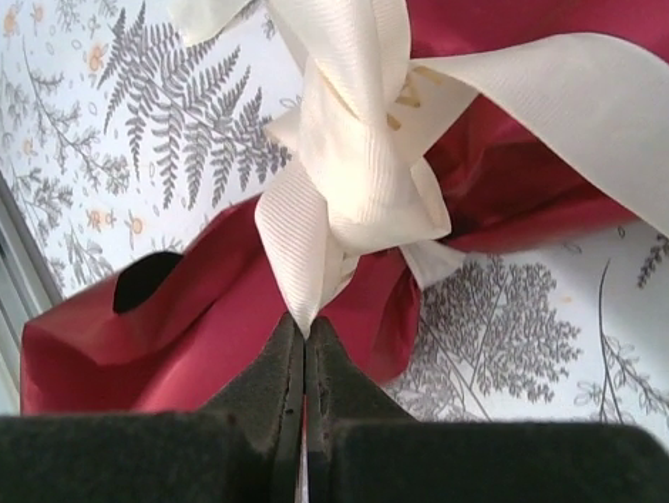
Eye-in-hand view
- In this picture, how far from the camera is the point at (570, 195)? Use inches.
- approximately 5.7 inches
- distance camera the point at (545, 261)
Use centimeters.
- approximately 18.7 centimeters
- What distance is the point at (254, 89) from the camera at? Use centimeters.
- approximately 25.9 centimeters
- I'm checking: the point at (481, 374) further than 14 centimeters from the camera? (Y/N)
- Y
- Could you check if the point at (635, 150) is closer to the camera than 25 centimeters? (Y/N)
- Y
